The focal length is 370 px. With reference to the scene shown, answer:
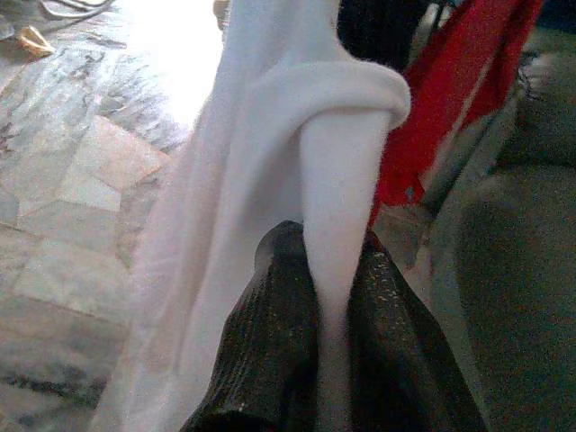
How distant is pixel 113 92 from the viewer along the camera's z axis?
4.025 ft

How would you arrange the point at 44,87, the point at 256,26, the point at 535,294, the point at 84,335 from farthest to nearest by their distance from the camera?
1. the point at 44,87
2. the point at 84,335
3. the point at 535,294
4. the point at 256,26

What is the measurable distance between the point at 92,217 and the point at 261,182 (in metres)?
0.912

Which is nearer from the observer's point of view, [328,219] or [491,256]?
[328,219]

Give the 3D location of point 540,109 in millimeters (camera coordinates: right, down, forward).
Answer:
(409, -166, 584)

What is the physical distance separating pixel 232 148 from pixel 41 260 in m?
0.857

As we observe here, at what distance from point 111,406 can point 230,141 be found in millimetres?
691

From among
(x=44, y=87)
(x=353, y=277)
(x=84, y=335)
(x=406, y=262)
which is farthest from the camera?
(x=44, y=87)

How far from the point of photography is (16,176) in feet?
3.015

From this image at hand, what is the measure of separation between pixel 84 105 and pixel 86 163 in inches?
10.96

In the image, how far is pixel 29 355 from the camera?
659mm

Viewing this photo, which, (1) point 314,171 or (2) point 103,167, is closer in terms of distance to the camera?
(1) point 314,171

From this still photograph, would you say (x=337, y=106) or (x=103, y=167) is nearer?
(x=337, y=106)

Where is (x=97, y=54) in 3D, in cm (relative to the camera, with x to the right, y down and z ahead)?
(-71.9, -59.6, 136.6)

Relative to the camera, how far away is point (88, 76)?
1.261 metres

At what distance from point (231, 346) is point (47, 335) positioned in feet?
2.619

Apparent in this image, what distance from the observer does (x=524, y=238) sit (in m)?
0.522

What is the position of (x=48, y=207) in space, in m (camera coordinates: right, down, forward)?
(-0.579, -0.011, 0.874)

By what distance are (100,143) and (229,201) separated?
3.594 feet

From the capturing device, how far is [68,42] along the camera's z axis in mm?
1382

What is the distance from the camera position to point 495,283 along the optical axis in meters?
0.520

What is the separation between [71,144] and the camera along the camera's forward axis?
102.8 centimetres

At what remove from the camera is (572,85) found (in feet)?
1.831
